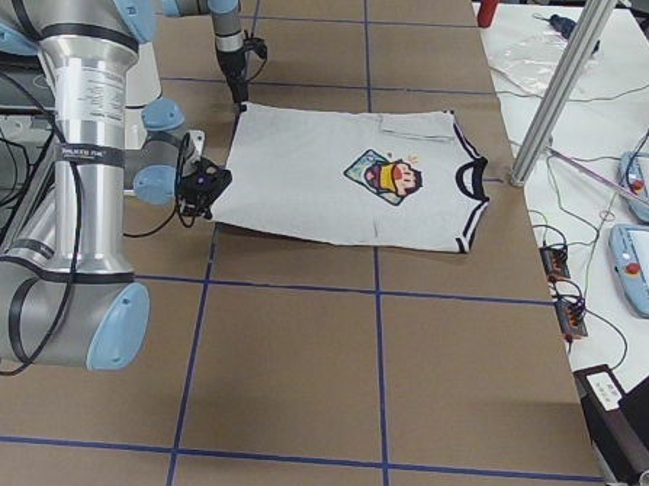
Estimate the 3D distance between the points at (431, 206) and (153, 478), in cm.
94.2
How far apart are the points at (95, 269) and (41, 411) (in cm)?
53.6
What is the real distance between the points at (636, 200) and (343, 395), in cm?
106.1
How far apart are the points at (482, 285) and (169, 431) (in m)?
0.779
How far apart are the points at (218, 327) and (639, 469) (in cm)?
89.2
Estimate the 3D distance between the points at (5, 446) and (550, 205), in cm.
151.5
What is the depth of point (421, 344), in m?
1.158
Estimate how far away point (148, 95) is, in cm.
126.2
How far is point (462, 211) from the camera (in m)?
1.377
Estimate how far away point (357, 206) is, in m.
1.386
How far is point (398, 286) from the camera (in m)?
1.251
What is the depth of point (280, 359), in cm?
113.8
